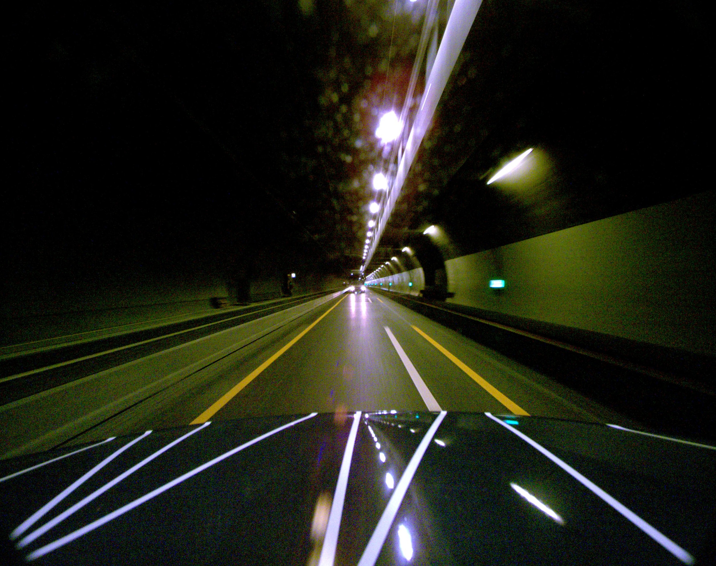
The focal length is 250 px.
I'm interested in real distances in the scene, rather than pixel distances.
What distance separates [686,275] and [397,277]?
37265 millimetres

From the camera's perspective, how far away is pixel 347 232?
31.5 metres

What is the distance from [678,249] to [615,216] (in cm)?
142

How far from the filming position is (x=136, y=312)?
11502 millimetres

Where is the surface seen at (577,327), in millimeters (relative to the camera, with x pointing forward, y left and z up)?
(7280, -6325, -1204)

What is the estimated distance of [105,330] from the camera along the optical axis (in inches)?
391

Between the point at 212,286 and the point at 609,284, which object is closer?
the point at 609,284

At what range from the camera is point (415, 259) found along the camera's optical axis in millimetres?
26047

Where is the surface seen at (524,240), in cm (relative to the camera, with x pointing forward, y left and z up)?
(939, -616, 170)

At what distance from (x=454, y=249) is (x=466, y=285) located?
2.39 meters

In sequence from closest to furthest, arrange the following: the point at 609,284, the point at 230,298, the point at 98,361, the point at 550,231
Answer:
the point at 98,361, the point at 609,284, the point at 550,231, the point at 230,298

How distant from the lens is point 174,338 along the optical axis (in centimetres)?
848

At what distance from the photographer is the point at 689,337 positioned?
4.83m

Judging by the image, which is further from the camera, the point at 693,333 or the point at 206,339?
the point at 206,339

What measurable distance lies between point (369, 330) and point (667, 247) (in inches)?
291

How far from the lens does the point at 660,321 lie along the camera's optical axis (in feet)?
17.6

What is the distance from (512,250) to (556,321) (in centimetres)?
338

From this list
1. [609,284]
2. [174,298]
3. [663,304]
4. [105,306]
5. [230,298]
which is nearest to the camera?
[663,304]

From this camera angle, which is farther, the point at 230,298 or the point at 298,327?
the point at 230,298

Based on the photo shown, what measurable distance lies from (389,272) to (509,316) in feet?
128

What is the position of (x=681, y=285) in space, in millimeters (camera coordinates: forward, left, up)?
(5038, -6463, 14)

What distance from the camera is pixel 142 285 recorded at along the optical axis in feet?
39.2

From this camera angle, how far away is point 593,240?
674cm
